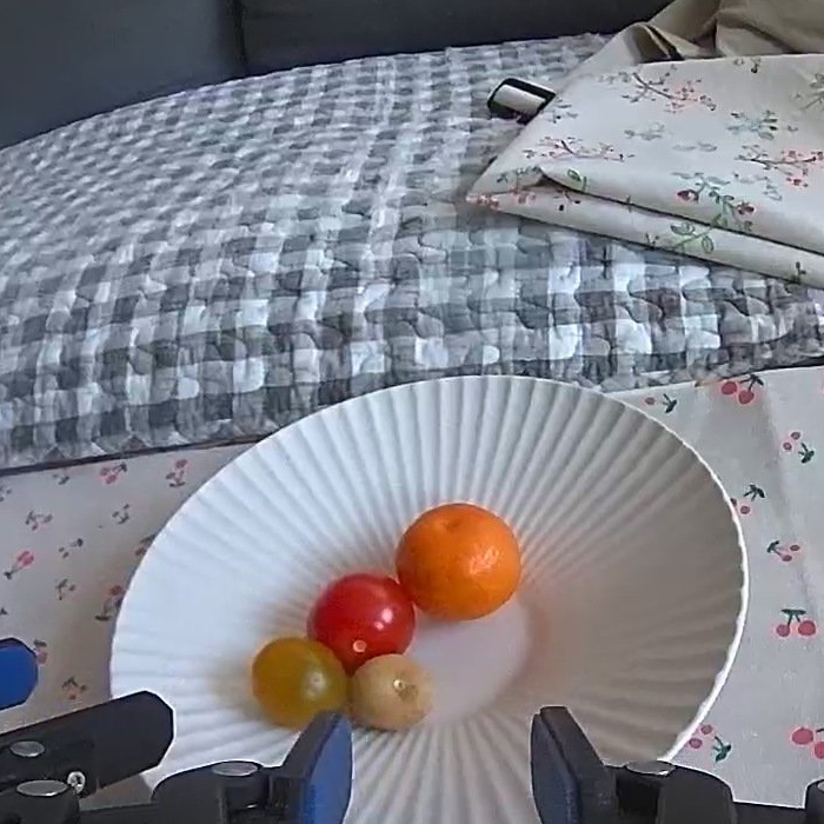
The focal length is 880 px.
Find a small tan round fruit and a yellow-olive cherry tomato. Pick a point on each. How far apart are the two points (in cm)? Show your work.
Small tan round fruit: at (391, 692), depth ≈ 27.4 cm
Yellow-olive cherry tomato: at (300, 680), depth ≈ 27.5 cm
Gap in the image plane ≈ 2.9 cm
Depth gap = 27.5 − 27.4 = 0.1 cm
Distance = √(gap in the image plane² + depth gap²) = √(2.9² + 0.1²) = 2.9 cm
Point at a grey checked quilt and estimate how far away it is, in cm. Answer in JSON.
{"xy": [230, 272], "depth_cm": 44.9}
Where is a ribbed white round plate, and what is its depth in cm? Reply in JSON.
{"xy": [630, 460], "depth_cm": 31.6}
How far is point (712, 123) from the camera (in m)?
0.465
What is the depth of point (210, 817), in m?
0.084
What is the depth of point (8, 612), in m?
0.382
